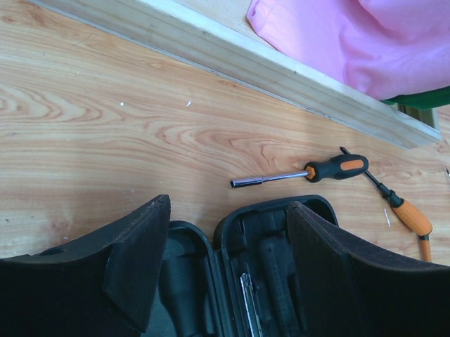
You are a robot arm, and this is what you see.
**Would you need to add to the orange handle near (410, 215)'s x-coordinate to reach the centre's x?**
no

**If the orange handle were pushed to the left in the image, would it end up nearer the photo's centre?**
yes

